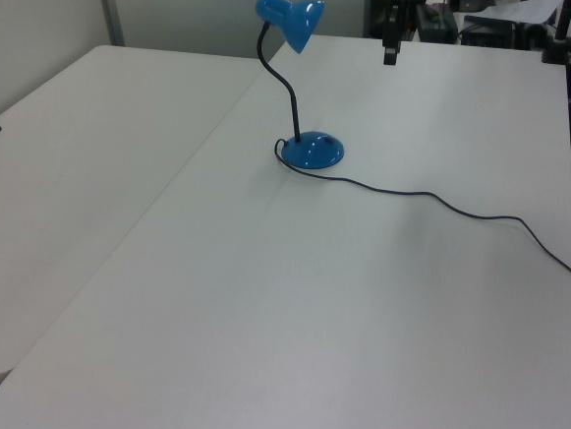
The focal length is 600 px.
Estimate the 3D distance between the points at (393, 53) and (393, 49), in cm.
0.7
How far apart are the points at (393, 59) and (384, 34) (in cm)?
6.5
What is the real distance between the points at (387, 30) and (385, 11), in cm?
4.6
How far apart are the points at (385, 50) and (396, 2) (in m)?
0.09
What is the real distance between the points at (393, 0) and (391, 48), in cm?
8.7
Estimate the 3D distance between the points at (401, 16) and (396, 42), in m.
0.05
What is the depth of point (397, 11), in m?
0.99
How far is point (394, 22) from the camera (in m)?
0.98
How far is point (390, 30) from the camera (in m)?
1.00
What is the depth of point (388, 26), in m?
0.99
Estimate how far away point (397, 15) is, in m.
1.00
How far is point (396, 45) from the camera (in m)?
1.02
